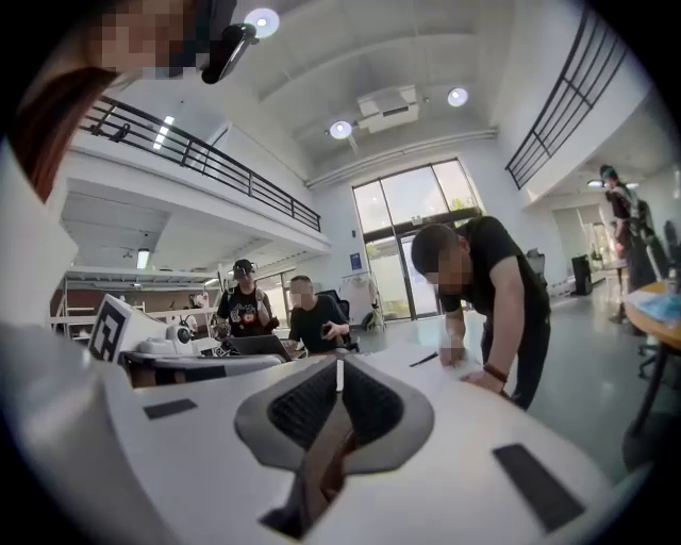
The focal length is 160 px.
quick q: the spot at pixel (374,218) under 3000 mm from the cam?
no
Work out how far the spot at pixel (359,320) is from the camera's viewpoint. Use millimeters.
Around 3920 mm.
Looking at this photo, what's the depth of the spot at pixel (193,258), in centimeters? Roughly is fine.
302 cm, roughly.
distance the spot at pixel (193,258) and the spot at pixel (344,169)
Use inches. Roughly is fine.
~182 in
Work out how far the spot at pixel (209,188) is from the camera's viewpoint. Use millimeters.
Around 1637 mm.
